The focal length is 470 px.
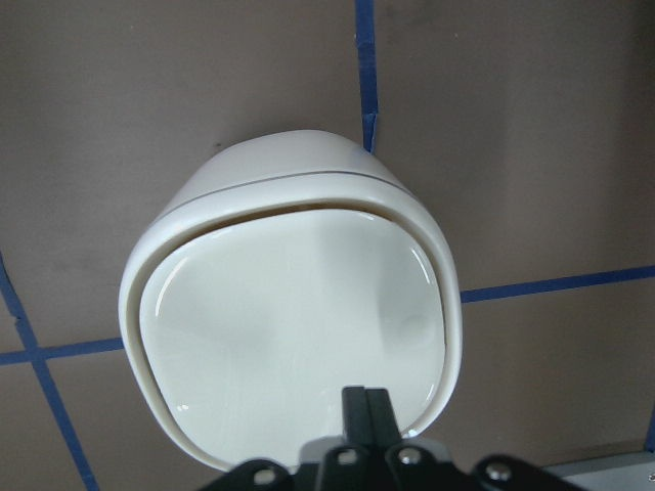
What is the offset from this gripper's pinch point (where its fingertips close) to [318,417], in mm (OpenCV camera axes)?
(-17, 12, 35)

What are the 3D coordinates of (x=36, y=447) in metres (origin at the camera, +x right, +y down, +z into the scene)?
(-0.227, 0.157, 0.359)

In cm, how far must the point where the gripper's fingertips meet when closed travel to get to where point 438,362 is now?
4.4

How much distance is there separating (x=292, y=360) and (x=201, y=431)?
0.049 metres

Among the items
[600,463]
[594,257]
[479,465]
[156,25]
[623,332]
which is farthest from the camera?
[600,463]

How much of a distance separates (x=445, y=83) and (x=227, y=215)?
175 millimetres

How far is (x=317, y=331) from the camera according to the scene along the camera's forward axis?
0.177 m

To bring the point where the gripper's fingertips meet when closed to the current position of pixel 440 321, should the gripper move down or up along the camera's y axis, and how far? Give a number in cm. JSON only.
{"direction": "up", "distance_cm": 3.0}

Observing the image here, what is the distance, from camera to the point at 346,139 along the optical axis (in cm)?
27.7

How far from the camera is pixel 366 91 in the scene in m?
0.274

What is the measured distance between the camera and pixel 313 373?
0.185m

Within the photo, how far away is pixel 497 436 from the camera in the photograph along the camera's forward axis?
40.0 cm

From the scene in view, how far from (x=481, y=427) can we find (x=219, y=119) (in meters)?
0.318

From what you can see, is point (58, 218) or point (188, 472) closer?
point (58, 218)

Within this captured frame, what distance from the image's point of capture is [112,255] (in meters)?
0.302

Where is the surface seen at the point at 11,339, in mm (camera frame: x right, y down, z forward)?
(-220, 66, 321)

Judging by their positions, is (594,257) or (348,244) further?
(594,257)

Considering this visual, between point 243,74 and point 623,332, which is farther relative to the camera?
point 623,332

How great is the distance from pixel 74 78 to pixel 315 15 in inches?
5.34

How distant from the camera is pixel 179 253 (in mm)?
161

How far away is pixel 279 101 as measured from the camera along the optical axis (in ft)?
0.892

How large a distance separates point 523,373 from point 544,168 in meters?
0.168

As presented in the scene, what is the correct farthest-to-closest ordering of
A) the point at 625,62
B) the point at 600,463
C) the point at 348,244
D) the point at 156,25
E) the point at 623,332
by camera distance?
the point at 600,463, the point at 623,332, the point at 625,62, the point at 156,25, the point at 348,244

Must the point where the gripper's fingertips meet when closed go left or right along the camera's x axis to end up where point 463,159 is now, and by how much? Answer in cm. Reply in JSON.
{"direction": "right", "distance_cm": 7.0}

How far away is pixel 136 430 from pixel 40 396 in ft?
0.237

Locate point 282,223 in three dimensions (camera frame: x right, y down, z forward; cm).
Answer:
(-1.7, -0.6, 16.0)

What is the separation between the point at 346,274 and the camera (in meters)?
0.169
